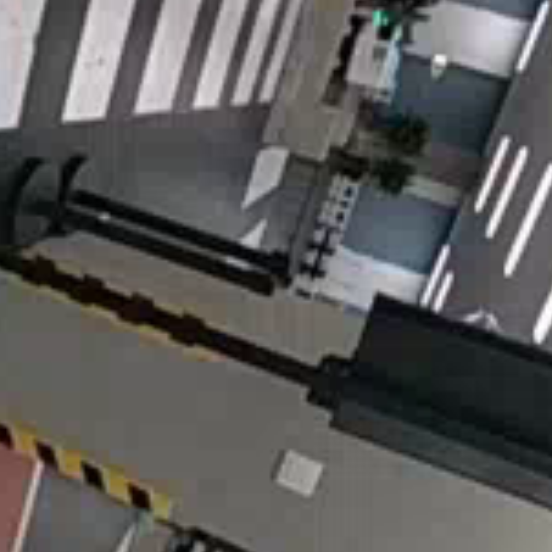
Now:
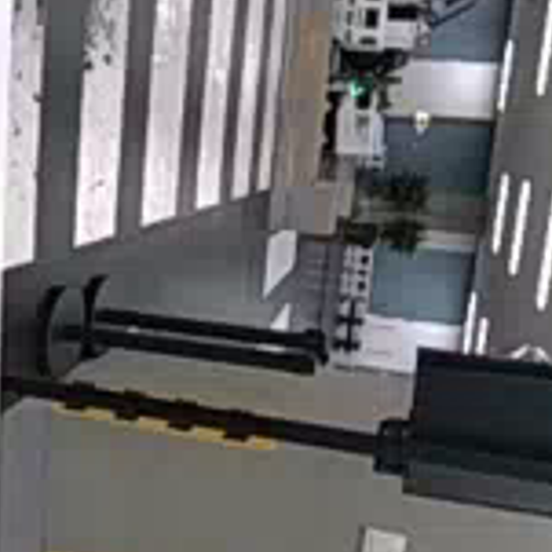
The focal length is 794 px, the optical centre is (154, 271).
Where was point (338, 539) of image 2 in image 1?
[258, 455]
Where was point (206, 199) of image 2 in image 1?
[205, 99]
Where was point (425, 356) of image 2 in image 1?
[382, 302]
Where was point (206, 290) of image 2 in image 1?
[186, 191]
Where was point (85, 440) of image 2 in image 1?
[36, 315]
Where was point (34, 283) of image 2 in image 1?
[13, 150]
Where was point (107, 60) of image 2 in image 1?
out of view
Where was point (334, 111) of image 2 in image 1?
[354, 36]
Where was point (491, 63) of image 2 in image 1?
[522, 21]
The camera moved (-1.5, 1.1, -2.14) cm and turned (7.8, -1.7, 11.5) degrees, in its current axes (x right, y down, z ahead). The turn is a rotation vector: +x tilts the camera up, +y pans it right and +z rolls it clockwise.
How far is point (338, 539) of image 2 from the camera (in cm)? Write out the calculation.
Match in image 1: (258, 455)
Lens distortion: small
Corrected for the turn = (258, 455) rotated by (-7.8, 1.7, -11.5) degrees = (334, 545)
Shift in y = 545 - 539 = 6 px, too small to triangulate
Depth by eye ≈ 253.4 cm
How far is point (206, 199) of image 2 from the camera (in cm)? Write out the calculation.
Match in image 1: (205, 99)
Lens distortion: small
Corrected for the turn = (205, 99) rotated by (-7.8, 1.7, -11.5) degrees = (203, 200)
Shift in x = 203 - 206 = -3 px, too small to triangulate
Depth by eye ≈ 464.5 cm
